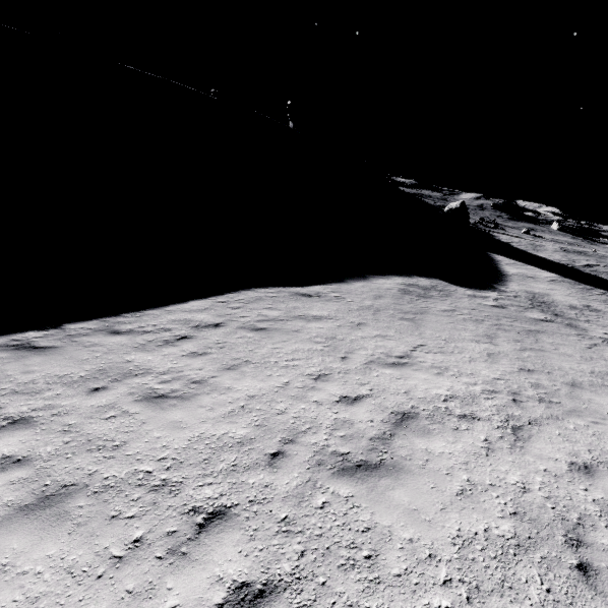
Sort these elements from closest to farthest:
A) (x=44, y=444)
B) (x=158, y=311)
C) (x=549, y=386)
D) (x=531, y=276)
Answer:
(x=44, y=444) < (x=549, y=386) < (x=158, y=311) < (x=531, y=276)

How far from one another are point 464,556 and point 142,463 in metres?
4.60

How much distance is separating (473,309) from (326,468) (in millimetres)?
12827

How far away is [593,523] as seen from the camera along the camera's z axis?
14.7ft

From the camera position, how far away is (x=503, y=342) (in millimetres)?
11429

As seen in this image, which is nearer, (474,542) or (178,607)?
(178,607)

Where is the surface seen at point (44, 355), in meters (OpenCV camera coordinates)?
(-6.22, 1.25, 7.81)

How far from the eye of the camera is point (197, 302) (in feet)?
39.2

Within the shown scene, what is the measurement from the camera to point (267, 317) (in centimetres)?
1122

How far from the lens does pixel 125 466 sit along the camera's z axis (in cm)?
489

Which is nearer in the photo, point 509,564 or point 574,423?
point 509,564

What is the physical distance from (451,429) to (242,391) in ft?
14.2

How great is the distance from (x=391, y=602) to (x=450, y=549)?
108 cm

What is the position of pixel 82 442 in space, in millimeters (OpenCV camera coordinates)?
(-3613, 2280, 5292)

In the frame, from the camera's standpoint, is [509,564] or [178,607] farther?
[509,564]

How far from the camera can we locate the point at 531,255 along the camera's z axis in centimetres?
3546

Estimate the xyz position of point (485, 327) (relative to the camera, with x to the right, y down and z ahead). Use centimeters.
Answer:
(714, 97, 1274)

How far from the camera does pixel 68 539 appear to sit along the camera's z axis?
3797 mm

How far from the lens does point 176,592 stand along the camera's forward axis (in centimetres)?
334

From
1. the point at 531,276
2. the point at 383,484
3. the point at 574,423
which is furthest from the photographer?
the point at 531,276

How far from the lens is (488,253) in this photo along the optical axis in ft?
115

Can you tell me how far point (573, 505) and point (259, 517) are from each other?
182 inches

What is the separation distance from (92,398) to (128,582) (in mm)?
4010
